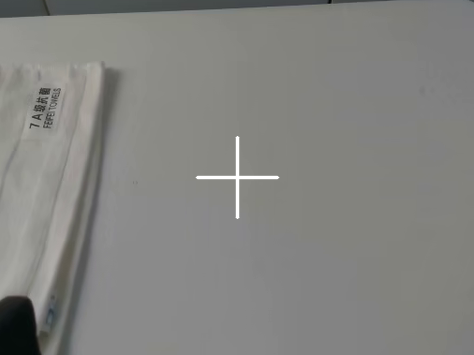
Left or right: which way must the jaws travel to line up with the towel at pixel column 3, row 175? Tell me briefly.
left

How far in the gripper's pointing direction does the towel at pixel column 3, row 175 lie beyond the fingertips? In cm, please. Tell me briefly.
Close to 34.5 cm.

